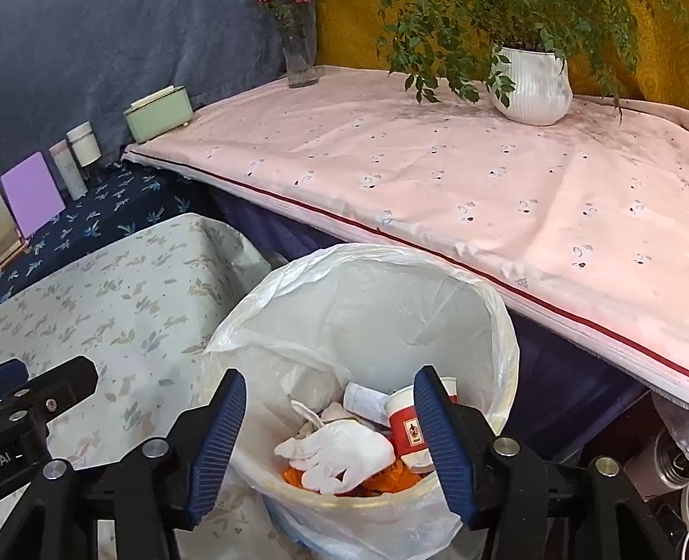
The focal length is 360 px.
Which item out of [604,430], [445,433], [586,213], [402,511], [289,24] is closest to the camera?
[445,433]

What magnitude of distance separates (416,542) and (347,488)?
0.082 metres

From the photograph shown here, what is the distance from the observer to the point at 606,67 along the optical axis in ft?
1.173

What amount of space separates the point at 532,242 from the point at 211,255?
385mm

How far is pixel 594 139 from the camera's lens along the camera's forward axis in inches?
18.57

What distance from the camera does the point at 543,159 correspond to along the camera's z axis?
42.6cm

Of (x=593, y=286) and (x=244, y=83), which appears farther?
(x=244, y=83)

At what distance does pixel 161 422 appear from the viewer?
0.816 feet

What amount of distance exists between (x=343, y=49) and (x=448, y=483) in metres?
1.253

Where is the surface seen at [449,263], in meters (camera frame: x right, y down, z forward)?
(0.095, -0.015, 0.320)

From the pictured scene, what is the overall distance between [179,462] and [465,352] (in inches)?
12.52

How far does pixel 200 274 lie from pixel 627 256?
18.06 inches

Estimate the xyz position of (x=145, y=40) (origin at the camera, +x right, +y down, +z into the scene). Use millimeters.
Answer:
(-592, -733, 801)

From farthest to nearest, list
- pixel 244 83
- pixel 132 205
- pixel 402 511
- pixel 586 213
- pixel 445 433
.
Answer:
pixel 244 83
pixel 132 205
pixel 586 213
pixel 402 511
pixel 445 433

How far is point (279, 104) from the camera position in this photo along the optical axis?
86.2 cm

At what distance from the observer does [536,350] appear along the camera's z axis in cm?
50.8

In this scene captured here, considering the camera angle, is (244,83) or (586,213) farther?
(244,83)

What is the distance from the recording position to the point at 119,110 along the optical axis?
0.873 meters

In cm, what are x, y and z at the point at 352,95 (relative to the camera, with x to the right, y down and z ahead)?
(2.2, -44.4, 80.0)

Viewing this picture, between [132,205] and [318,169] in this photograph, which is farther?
[132,205]

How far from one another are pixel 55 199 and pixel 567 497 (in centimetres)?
119.5

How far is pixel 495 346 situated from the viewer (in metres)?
0.253

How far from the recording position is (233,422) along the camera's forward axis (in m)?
0.097
